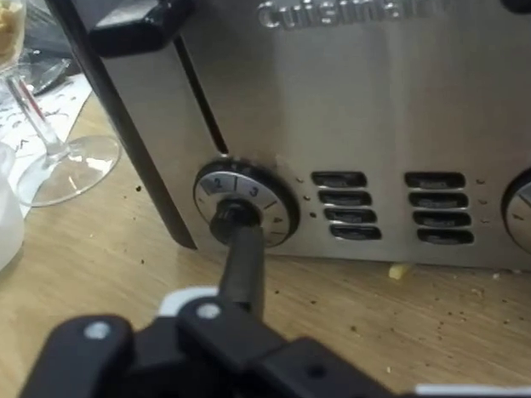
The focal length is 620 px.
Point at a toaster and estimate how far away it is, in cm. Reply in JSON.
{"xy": [436, 65], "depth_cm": 21.1}
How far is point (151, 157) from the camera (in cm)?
29.1
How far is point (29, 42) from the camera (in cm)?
57.2
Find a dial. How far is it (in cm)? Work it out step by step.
Position in the image: (240, 195)
Opposite edges: (194, 194), (298, 211)
Size in pixels = √((298 − 194)² + (211 − 194)²) = 105 px
Physical size ≈ 4.9 cm
Depth = focal length × physical size / size in pixels = 620 × 4.9 / 105 = 28.9 cm
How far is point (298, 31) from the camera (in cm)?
22.0
